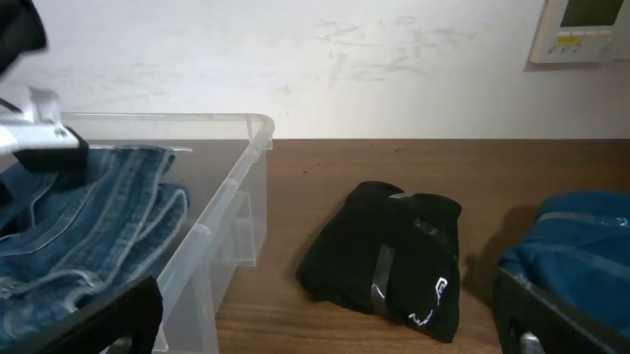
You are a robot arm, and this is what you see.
**With columns numbered from the right edge, is the column shift that would bring the blue garment at column 569, row 257 to the centre positive or negative?
Options: positive | negative**
positive

**If you stood behind the camera looking the way it points, which hand would be on the side of the blue garment at column 569, row 257: left or right?
Options: right | left**
right

